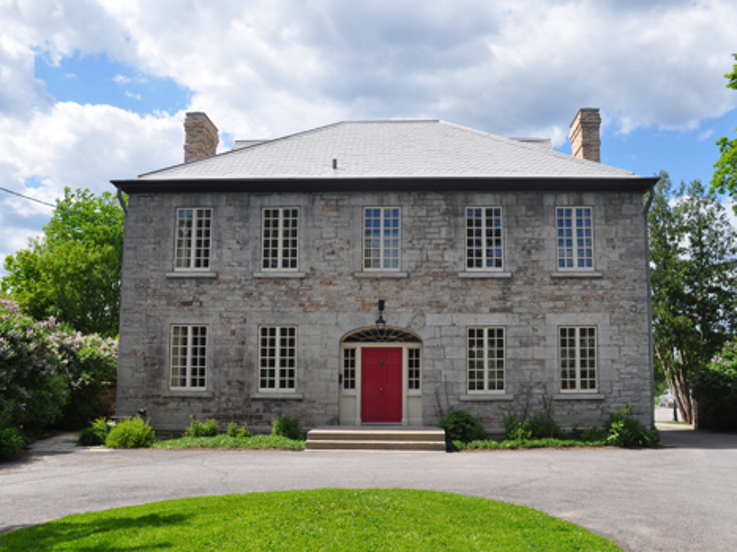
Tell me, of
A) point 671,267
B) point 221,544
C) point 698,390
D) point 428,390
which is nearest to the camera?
point 221,544

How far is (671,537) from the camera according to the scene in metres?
6.96

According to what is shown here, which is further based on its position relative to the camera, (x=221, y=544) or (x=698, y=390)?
(x=698, y=390)

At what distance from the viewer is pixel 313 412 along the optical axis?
16686mm

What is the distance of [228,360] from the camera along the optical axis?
1709 centimetres

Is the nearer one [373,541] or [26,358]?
[373,541]

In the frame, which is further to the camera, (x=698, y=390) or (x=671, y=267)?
(x=671, y=267)

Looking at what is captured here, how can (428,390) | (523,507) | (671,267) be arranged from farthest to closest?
1. (671,267)
2. (428,390)
3. (523,507)

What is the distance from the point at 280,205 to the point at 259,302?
2891mm

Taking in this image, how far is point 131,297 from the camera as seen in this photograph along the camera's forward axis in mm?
17550

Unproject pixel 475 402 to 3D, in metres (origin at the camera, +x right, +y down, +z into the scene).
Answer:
(3.00, 3.54, 16.38)

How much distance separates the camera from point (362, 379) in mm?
16916

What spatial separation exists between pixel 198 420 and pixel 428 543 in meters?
11.9

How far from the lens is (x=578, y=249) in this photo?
17.0 meters

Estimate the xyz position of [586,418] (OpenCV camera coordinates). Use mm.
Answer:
(6047, 3963, 16167)

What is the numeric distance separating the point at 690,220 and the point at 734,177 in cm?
850

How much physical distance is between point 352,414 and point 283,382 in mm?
2175

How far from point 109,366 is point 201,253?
230 inches

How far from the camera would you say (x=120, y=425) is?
15.9 m

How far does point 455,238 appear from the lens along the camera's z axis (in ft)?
55.9

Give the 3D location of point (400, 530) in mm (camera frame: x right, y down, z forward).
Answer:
(360, 2880, 6686)

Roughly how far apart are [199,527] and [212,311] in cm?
1093

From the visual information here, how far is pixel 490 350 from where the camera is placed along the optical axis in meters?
16.6
